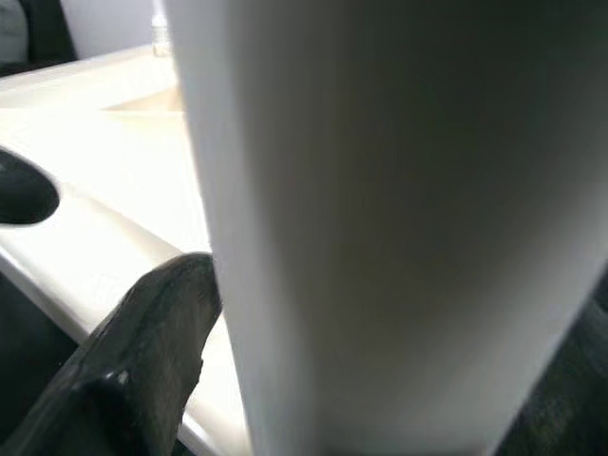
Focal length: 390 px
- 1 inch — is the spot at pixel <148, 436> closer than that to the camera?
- No
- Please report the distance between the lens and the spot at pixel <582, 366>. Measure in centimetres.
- 6.0 centimetres
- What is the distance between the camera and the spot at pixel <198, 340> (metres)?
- 0.075 metres
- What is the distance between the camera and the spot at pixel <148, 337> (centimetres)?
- 6.0 centimetres
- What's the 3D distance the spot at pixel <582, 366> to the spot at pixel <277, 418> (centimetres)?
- 5.1 centimetres
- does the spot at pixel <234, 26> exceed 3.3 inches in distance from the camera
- No
